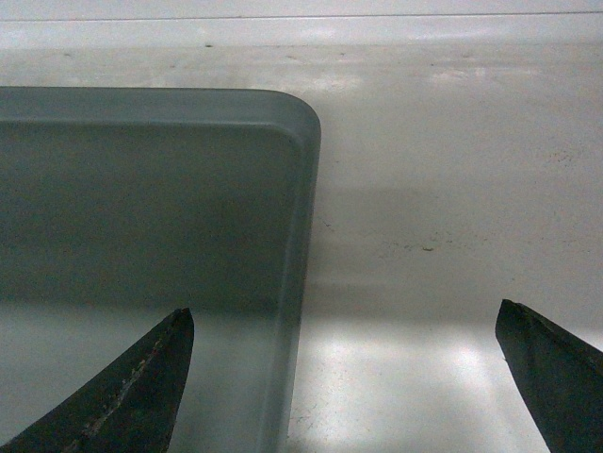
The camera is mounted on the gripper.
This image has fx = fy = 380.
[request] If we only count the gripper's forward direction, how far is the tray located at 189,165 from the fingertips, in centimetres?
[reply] 9.8
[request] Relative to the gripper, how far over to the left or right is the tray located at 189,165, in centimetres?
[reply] left by 6.8
